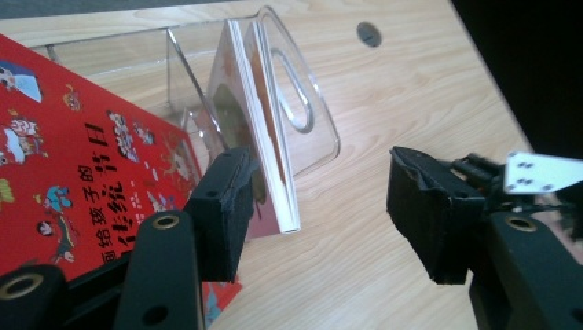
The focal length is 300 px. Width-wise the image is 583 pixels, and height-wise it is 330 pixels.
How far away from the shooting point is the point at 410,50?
20.55 inches

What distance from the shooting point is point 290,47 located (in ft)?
0.795

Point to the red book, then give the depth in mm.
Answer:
(74,165), 143 mm

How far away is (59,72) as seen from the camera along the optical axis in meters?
0.159

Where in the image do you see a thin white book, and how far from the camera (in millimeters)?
(257, 145), 222 millimeters

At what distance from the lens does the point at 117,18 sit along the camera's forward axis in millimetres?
349

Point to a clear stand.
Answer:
(312, 116)

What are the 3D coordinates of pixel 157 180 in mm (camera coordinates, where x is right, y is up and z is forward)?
(-99, -12, 219)

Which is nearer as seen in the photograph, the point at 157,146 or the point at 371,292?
the point at 157,146

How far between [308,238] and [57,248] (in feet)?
0.893

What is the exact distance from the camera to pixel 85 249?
129mm

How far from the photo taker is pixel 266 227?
0.230m

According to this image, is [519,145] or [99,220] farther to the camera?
[519,145]

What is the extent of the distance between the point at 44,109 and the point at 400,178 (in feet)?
0.522

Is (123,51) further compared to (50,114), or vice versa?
(123,51)

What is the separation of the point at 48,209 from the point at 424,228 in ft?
0.456

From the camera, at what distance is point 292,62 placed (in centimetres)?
24.8

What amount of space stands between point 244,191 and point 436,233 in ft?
0.172

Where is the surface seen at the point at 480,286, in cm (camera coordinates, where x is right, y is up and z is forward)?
(4.4, -2.9, 7.0)

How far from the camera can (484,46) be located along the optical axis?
2.753 ft
